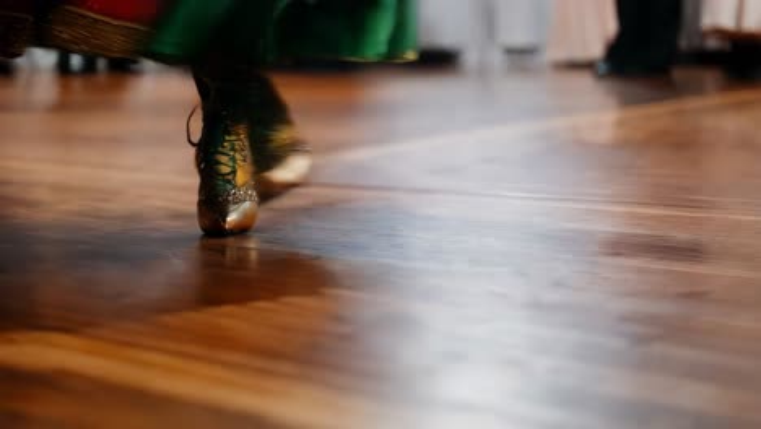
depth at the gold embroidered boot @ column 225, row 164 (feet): 8.6
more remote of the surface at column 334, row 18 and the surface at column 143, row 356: surface at column 334, row 18
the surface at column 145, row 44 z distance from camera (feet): 8.1
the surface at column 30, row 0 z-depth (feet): 8.0
